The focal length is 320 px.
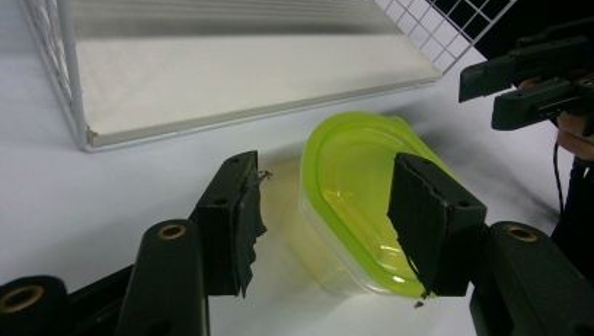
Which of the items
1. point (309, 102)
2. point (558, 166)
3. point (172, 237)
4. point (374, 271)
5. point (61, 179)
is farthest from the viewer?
point (558, 166)

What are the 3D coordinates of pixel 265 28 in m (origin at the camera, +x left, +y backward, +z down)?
(0.028, -0.281, -0.125)

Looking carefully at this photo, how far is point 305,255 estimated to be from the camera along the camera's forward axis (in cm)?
19.0

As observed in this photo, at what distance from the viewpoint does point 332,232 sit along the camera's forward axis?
0.420 feet

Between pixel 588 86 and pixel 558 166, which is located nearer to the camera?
pixel 588 86

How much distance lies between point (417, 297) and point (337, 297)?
0.066 m

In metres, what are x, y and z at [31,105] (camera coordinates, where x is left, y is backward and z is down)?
(0.144, -0.169, -0.034)

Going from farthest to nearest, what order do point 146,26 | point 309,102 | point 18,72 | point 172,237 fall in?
point 309,102 → point 146,26 → point 18,72 → point 172,237

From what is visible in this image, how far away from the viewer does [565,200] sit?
0.378 metres

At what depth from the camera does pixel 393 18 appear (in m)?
0.478

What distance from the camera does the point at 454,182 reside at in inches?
3.36

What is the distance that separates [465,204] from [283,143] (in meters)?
0.168

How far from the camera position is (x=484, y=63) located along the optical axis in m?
0.218

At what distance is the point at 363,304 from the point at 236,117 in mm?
146

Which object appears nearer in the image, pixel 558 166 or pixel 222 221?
pixel 222 221

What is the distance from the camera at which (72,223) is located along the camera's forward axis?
14.6cm

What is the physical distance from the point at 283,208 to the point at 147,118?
9.6cm

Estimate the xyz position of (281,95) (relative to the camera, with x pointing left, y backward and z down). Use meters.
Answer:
(0.012, -0.241, -0.056)

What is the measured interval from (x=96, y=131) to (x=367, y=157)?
0.143 metres

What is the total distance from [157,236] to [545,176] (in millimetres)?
484

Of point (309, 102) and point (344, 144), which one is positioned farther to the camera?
point (309, 102)

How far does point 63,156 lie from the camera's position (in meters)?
0.161

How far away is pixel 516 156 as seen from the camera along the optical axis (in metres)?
0.399
